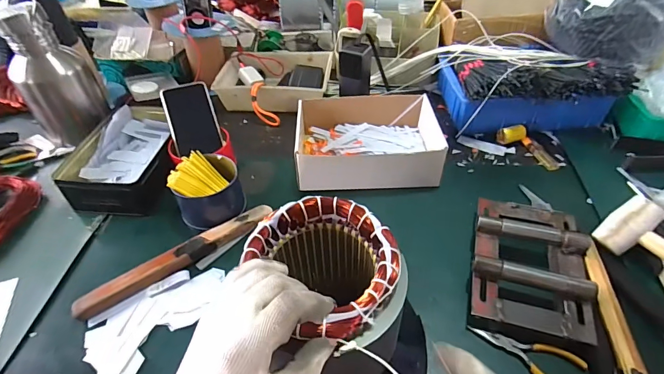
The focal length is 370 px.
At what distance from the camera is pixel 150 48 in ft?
2.987

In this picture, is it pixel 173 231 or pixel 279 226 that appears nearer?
pixel 279 226

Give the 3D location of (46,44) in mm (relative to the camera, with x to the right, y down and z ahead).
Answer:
(-500, -249, 646)

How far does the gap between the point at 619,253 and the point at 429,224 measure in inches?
9.87

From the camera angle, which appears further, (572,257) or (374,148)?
(374,148)

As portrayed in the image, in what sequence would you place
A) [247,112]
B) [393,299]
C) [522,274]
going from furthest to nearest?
1. [247,112]
2. [522,274]
3. [393,299]

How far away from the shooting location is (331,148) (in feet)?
2.228

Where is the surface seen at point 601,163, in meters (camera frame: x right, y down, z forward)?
(0.487, -0.043, 0.667)

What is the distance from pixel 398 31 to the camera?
2.822 feet

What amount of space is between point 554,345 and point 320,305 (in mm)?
319

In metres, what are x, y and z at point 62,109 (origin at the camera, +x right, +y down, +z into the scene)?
(-0.506, -0.145, 0.693)

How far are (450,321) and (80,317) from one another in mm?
463

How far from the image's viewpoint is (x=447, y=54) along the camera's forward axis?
0.779m

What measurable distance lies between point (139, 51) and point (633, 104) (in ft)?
3.452

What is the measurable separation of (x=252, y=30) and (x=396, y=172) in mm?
661

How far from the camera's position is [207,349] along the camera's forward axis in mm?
261

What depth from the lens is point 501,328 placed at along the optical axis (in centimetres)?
42.8

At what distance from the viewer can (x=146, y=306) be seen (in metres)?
0.475

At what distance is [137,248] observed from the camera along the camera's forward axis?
0.563 m

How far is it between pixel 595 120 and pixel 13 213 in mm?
1045

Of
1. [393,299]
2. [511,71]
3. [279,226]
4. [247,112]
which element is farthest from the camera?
[247,112]

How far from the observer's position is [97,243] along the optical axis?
0.562 metres

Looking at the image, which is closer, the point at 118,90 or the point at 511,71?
the point at 511,71
